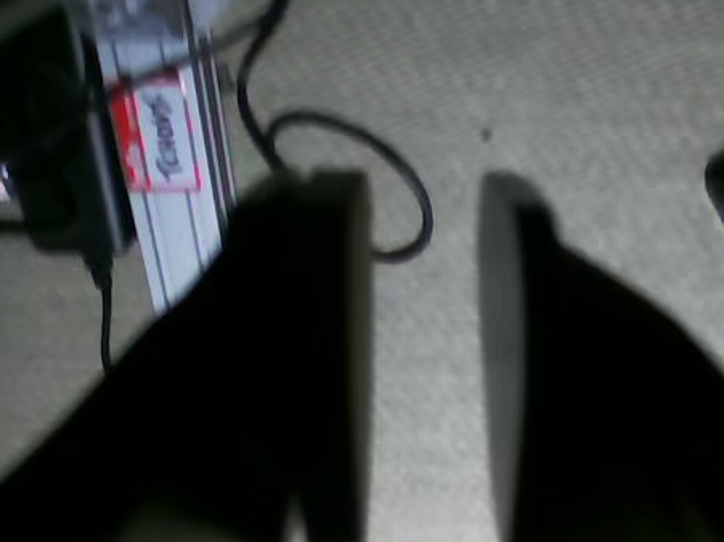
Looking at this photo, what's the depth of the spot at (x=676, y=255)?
66.5cm

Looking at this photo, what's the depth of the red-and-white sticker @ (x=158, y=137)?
57.2cm

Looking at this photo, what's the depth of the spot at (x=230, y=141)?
65.0cm

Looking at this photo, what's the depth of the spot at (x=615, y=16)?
59.3cm

